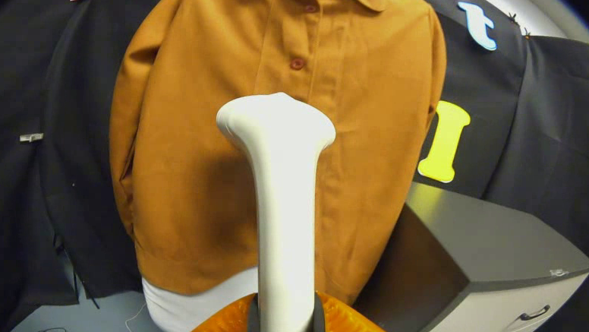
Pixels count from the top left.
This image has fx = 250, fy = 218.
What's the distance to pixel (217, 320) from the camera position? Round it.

Somewhere near 0.09 meters.

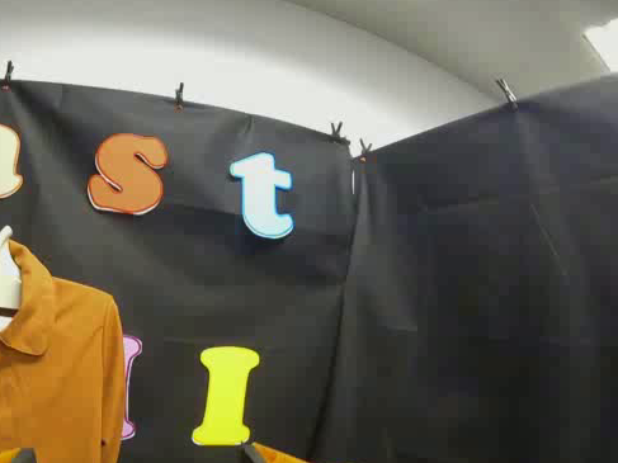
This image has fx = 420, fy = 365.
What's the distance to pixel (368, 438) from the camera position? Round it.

Somewhere near 1.04 meters.

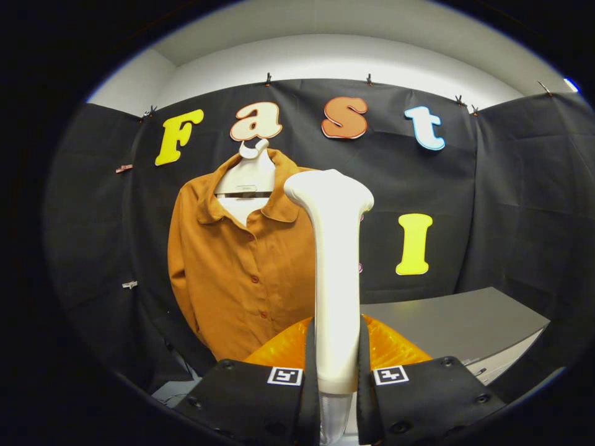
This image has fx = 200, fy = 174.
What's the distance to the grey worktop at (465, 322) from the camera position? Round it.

Somewhere near 0.29 meters.

